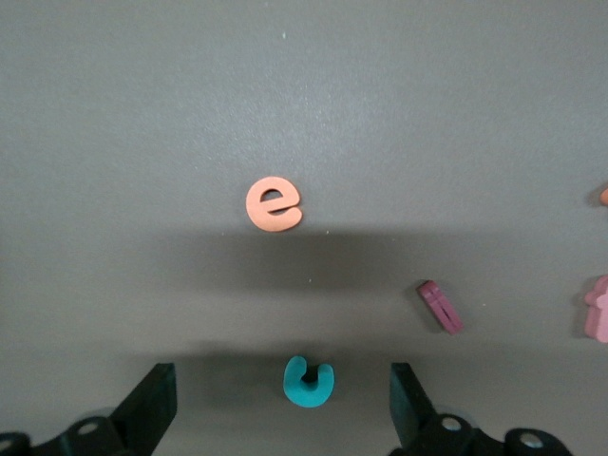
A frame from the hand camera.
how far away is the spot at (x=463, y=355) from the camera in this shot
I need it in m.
~0.184 m

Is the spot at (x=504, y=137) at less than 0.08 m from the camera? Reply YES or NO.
NO

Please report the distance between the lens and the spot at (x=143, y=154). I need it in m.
~0.174 m

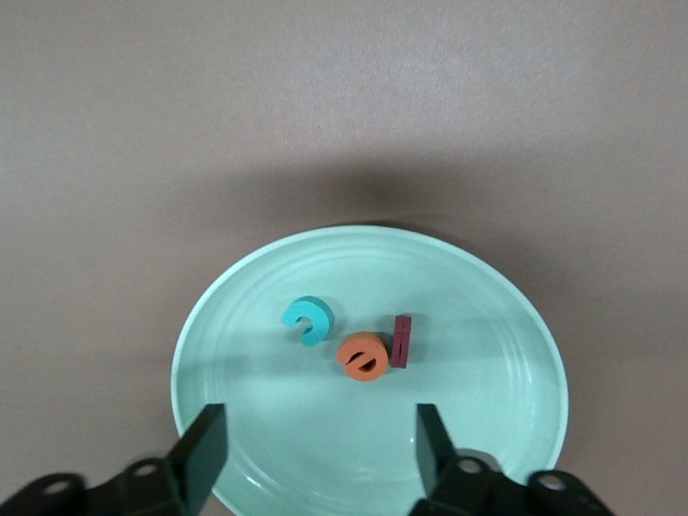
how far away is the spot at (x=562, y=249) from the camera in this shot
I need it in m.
~0.198 m

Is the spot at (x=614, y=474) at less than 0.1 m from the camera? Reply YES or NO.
NO

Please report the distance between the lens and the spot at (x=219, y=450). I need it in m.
~0.146 m

